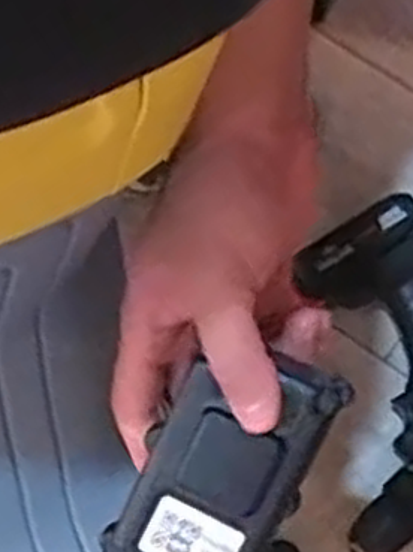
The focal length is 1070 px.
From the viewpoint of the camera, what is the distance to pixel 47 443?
18.67 inches

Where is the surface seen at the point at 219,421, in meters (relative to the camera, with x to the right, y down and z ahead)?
(0.005, 0.054, 0.396)

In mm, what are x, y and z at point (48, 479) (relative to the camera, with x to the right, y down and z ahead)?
(-72, 93, 479)

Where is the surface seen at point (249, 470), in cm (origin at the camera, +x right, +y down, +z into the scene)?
(1.6, 7.3, 39.7)

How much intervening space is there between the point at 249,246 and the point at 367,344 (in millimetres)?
447

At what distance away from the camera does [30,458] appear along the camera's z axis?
47.2 cm

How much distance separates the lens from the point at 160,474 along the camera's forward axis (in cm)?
40.4

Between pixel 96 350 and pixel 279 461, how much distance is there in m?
0.118

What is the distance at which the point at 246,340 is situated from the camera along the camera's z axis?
38.1 centimetres

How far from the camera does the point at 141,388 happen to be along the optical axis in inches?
16.79

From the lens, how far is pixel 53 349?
0.459 metres

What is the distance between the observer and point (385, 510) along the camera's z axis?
29.45 inches

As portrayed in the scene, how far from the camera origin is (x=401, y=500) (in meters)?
0.748

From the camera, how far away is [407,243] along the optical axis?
783 millimetres

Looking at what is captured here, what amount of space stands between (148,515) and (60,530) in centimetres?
10.0
